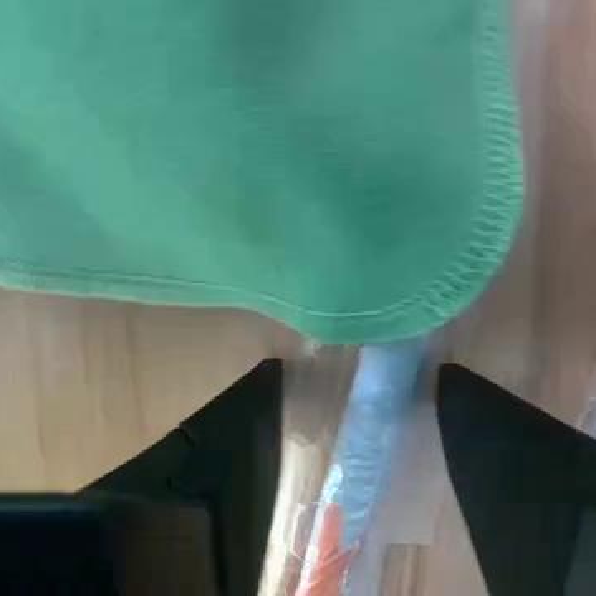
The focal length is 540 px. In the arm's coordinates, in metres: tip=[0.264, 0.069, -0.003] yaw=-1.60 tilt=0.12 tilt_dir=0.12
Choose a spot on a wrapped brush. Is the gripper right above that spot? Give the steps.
Wrapped brush: at (365, 434)
Spot straight below the gripper: (363, 395)
Offset right in the picture ≈ 0.000 m
Offset up in the picture ≈ -0.006 m
Picture right, in the arm's axes = (cos(yaw), sin(yaw)) = (cos(-1.60), sin(-1.60)) = (-0.029, -1.000)
Picture up, in the arm's axes = (-sin(yaw), cos(yaw)) = (1.000, -0.029)
Move = offset right · picture right + offset up · picture up = 0.000 · (-0.029, -1.000) + (-0.006) · (1.000, -0.029) = (-0.006, 0.000) m
Target = tip + move = (0.264, 0.069) + (-0.006, 0.000) = (0.258, 0.069) m
Length of the move = √((-0.006)² + 0.000²) = 0.006 m
Lined up (within 0.02 m)? 0.006 < 0.02, so yes
